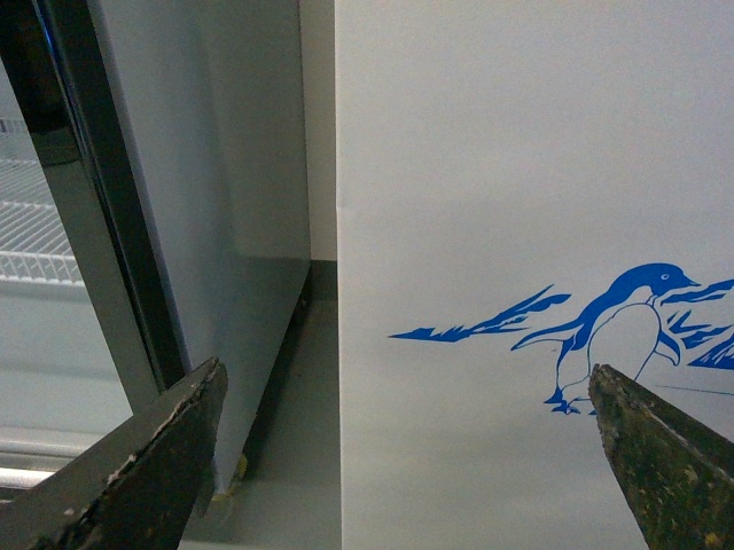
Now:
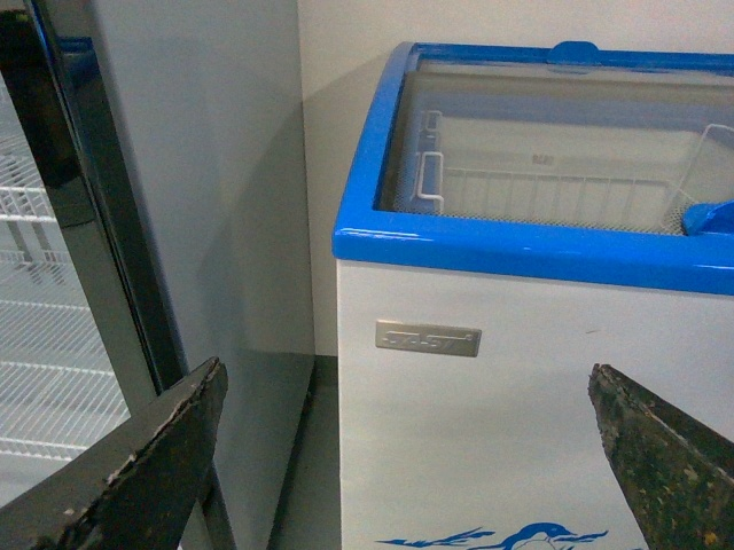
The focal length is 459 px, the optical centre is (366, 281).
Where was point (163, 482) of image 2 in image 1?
on the gripper
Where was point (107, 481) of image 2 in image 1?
on the gripper
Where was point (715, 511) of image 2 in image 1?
on the gripper
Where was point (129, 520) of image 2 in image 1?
on the gripper
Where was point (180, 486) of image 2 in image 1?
on the gripper
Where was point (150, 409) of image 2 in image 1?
on the gripper
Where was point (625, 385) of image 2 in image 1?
on the gripper
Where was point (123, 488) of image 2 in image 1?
on the gripper
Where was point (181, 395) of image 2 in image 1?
on the gripper
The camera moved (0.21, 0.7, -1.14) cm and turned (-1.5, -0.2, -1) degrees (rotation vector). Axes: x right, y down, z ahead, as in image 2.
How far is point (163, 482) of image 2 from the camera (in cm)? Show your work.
Same point in image 1: it moves with the camera, so can't triangulate
Depth by eye: about 7.5 cm
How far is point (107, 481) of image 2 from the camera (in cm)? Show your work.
Same point in image 1: it moves with the camera, so can't triangulate
Depth by eye: about 6.4 cm
